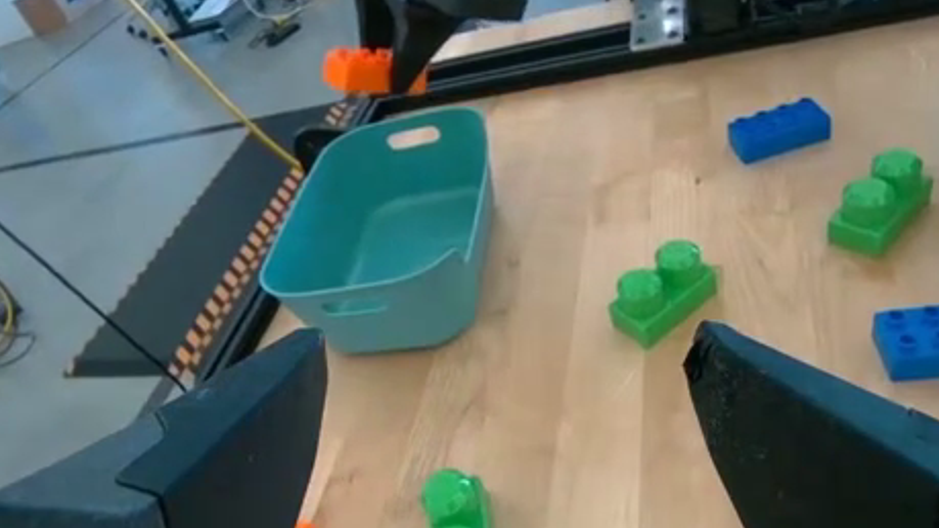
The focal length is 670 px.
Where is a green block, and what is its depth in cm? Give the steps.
Pixel: (884, 197)
Opposite edges: (841, 246), (919, 159)
Apparent size = sqrt((919 - 841)^2 + (246 - 159)^2) = 117 px
Physical size ≈ 6.7 cm
Depth = focal length * physical size / apparent size = 670 * 6.7 / 117 = 38.4 cm
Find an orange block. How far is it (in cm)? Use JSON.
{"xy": [356, 68], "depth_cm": 43.6}
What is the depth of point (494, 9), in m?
0.375
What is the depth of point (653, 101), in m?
0.605
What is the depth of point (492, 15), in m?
0.377
